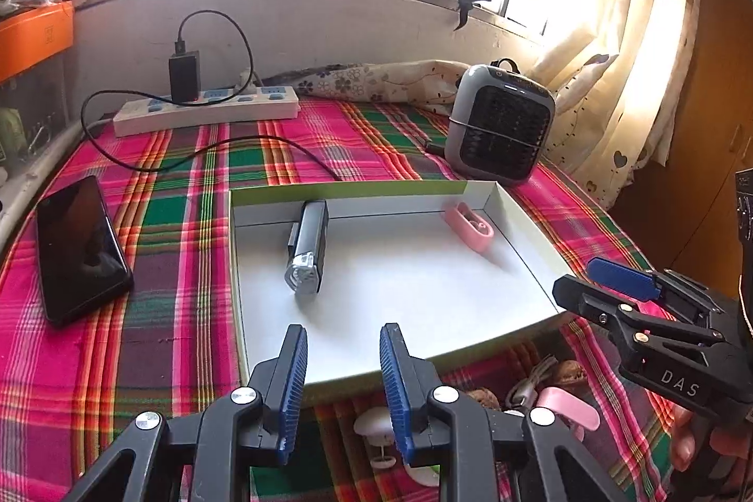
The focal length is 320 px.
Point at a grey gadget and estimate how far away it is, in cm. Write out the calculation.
Pixel: (308, 250)
Endpoints: (287, 246), (324, 250)
Apparent size = sqrt((324 - 287)^2 + (250 - 246)^2) = 37 px
Physical size: about 2.3 cm
Depth = focal length * physical size / apparent size = 320 * 2.3 / 37 = 19.9 cm
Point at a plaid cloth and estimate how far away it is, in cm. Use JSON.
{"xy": [175, 190], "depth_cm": 26.4}
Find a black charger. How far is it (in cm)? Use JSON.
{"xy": [184, 79], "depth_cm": 33.4}
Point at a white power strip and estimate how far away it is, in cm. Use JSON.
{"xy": [209, 109], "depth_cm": 35.6}
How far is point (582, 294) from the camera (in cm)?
13.6
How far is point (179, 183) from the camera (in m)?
0.271
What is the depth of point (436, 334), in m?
0.195
